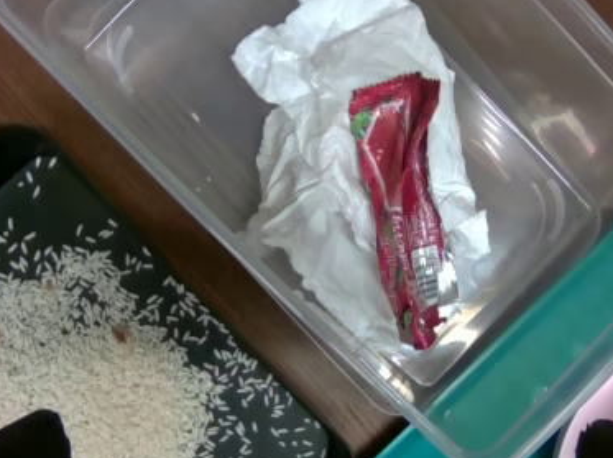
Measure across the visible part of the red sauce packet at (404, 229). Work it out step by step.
Physical size ~ 13.7 cm
Endpoints: (393, 79), (414, 347)
Size in pixels = sqrt((414 - 393)**2 + (347 - 79)**2) = 269 px
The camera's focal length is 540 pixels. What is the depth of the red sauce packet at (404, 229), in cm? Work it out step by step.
Distance = focal length * physical size / size in pixels = 540 * 13.7 / 269 = 27.5 cm
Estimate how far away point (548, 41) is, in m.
0.266
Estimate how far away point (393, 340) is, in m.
0.288
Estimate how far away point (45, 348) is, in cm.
30.8
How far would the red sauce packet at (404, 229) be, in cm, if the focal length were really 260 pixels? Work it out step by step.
Distance = focal length * physical size / size in pixels = 260 * 13.7 / 269 = 13.2 cm
